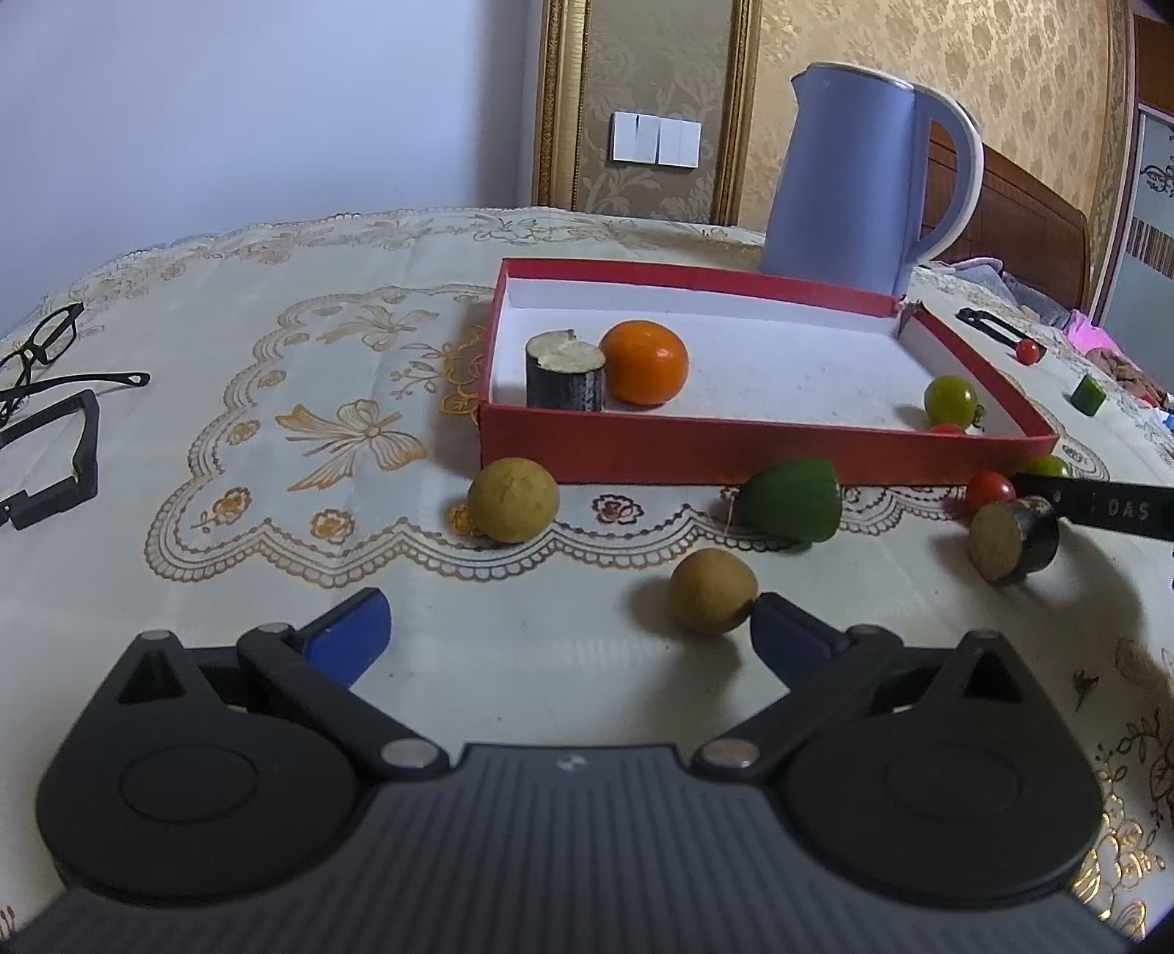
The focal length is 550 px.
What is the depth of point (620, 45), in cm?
70.9
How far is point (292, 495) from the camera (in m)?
0.19
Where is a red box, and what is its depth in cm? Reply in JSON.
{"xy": [734, 448], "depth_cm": 20.1}
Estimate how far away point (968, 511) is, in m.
0.21
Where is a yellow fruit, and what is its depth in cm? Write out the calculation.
Pixel: (513, 499)
Opposite edges: (481, 531), (544, 468)
Size in pixels = √((544 - 481)² + (531 - 468)²) = 89 px
True size ≈ 2.9 cm
Distance = focal length × true size / size in pixels = 550 × 2.9 / 89 = 17.9 cm
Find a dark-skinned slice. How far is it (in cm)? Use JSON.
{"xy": [1012, 539], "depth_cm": 16.4}
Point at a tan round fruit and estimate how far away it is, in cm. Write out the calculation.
Pixel: (712, 591)
Opposite edges: (690, 632), (731, 553)
Size in pixels = √((731 - 690)² + (632 - 553)²) = 89 px
True size ≈ 2.6 cm
Distance = focal length × true size / size in pixels = 550 × 2.6 / 89 = 16.1 cm
